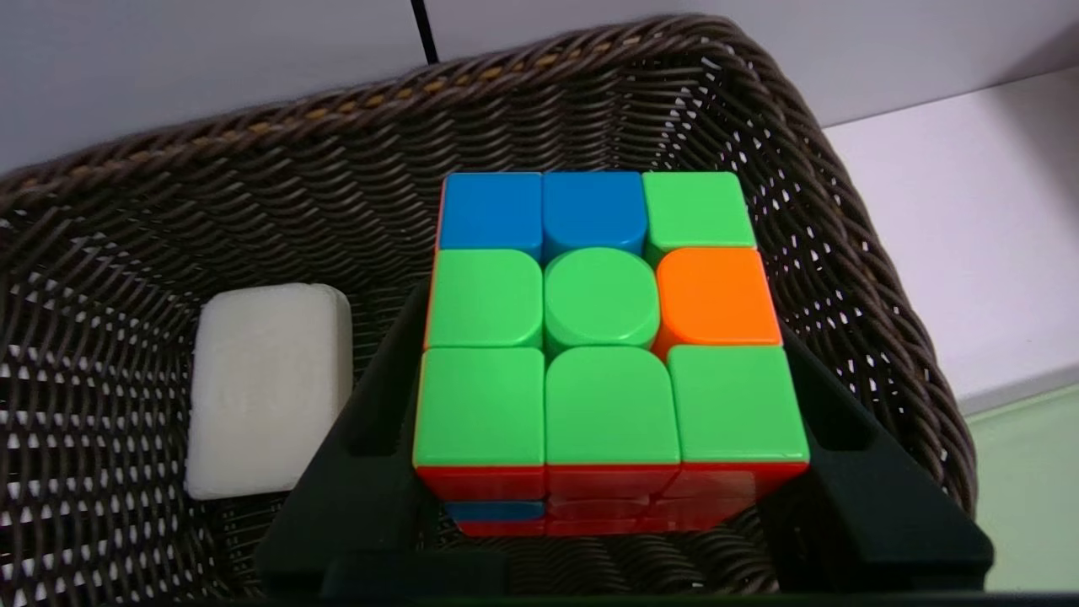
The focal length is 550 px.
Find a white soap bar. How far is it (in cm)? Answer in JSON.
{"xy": [268, 387], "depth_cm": 22.9}
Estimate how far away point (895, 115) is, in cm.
31.9
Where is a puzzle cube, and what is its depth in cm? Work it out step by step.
Position in the image: (598, 336)
Endpoints: (424, 355), (782, 351)
Apparent size = √((782 − 424)² + (355 − 351)²) = 358 px
Actual size ≈ 5.7 cm
Depth = focal length × actual size ÷ apparent size = 550 × 5.7 ÷ 358 = 8.8 cm
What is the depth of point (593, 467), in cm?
7.8
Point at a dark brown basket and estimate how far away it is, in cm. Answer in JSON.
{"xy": [127, 212], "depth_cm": 20.0}
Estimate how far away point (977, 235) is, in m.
0.29
